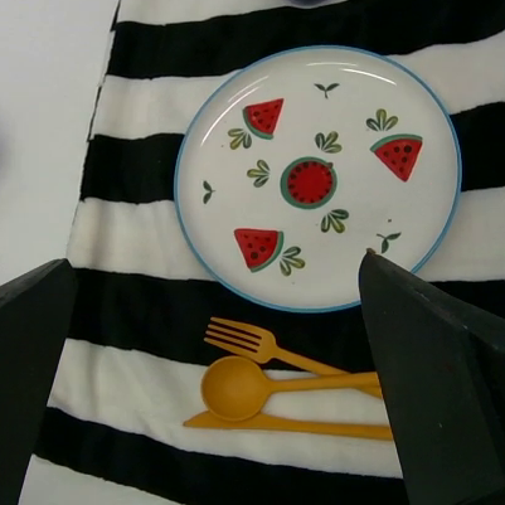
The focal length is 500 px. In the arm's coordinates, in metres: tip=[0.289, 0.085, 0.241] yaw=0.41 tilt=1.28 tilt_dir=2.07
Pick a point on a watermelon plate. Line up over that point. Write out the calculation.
Watermelon plate: pixel (432, 217)
Where the gripper would land: (316, 348)
Gap right in the picture ~ 0.084 m
Gap up in the picture ~ 0.080 m
Picture right, in the arm's axes = (cos(yaw), sin(yaw)) = (cos(0.41), sin(0.41)) = (0.917, 0.399)
Picture up, in the arm's axes = (-sin(yaw), cos(yaw)) = (-0.399, 0.917)
Move = gap right * picture right + gap up * picture up = 0.084 * (0.917, 0.399) + 0.080 * (-0.399, 0.917) = (0.045, 0.107) m
New position = tip + move = (0.289, 0.085) + (0.045, 0.107) = (0.334, 0.192) m
Length of the move = sqrt(0.045**2 + 0.107**2) = 0.116 m
Lined up before the move (within 0.02 m)? 0.116 >= 0.02, so no
